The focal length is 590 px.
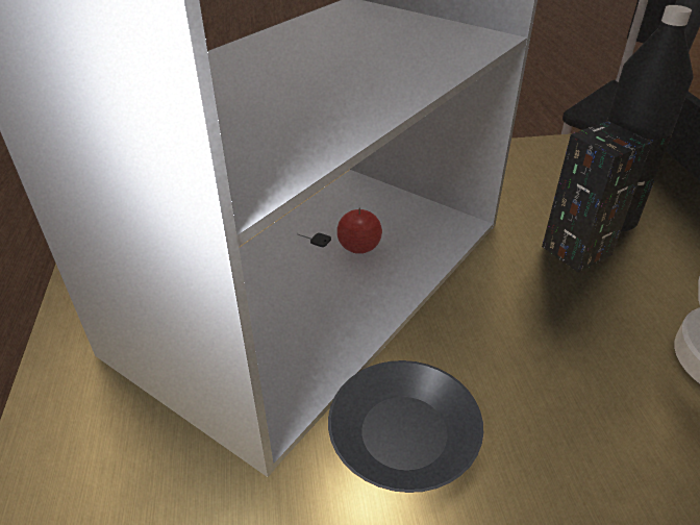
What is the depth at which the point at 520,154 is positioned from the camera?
1.057 metres

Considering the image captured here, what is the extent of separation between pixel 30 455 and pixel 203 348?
0.244 metres

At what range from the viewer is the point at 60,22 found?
14.55 inches

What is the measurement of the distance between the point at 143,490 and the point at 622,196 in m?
0.653

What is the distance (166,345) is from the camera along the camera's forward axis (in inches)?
21.56

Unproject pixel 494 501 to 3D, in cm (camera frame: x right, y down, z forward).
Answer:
(13.6, 22.6, 54.9)

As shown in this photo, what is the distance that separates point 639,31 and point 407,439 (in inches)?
74.68

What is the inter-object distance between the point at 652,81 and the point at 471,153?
9.70 inches

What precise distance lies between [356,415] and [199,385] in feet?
0.546

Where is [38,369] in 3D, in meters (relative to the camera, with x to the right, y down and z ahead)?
(-0.351, 0.120, 0.681)

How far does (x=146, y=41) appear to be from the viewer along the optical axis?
0.329 meters

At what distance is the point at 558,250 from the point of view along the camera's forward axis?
0.819m

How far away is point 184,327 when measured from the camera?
19.75 inches

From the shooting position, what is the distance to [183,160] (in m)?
0.369

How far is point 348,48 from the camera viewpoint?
0.667 m

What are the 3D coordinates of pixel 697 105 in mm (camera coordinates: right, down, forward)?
(591, -267, 974)

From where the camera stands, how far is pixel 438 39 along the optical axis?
693 millimetres
